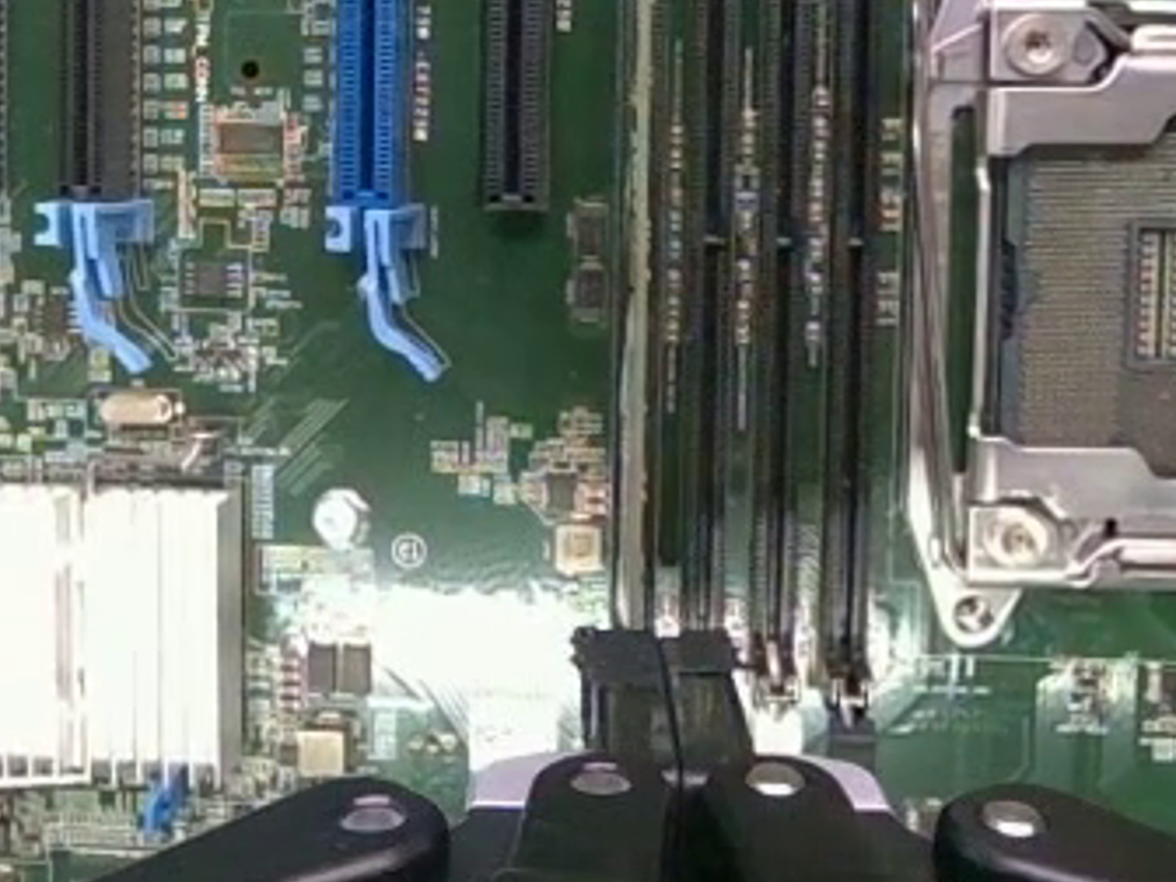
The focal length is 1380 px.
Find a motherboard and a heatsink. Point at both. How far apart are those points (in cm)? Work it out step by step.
Motherboard: at (502, 22), depth ≈ 19.8 cm
Heatsink: at (82, 614), depth ≈ 19.6 cm
Offset across the image ≈ 10.4 cm
Depth offset = 19.8 - 19.6 = 0.2 cm
Total distance = √(offset across the image² + depth offset²) = √(10.4² + 0.2²) = 10.4 cm
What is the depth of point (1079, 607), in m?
0.201
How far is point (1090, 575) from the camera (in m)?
0.196
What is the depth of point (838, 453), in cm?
20.0
